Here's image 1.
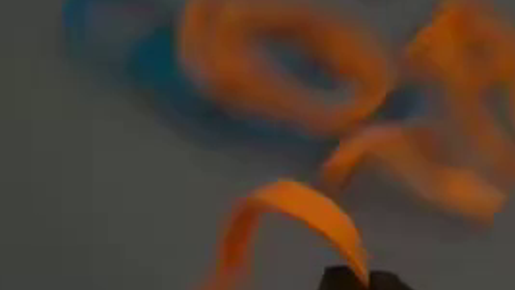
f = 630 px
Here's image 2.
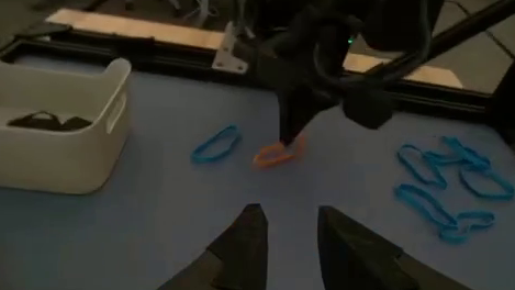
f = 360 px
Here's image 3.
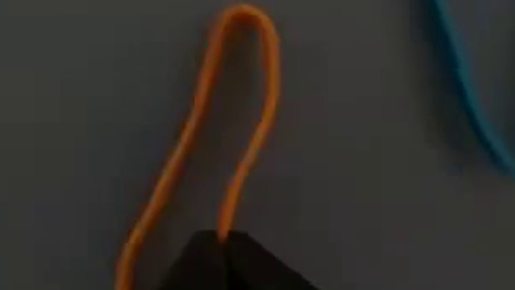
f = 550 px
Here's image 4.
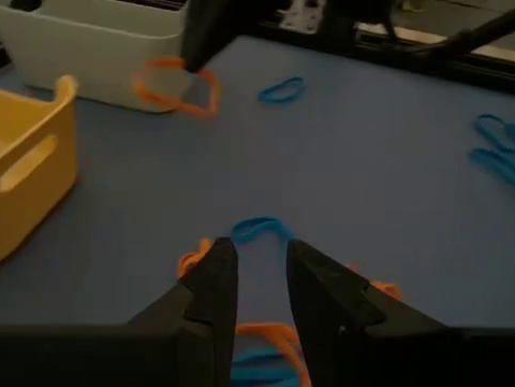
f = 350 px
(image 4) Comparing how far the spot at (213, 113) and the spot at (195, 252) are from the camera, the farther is the spot at (213, 113).
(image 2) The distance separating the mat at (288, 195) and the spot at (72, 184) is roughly 21.0cm.
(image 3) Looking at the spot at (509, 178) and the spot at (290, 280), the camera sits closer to the spot at (290, 280).
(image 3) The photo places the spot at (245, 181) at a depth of 11.6cm.
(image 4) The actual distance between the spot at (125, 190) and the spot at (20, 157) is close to 9.3cm.
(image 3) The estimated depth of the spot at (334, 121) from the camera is 11.8cm.
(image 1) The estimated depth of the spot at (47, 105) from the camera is 19.1cm.
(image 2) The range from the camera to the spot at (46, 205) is 32.8cm.
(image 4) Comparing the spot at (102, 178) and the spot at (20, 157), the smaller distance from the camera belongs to the spot at (20, 157).
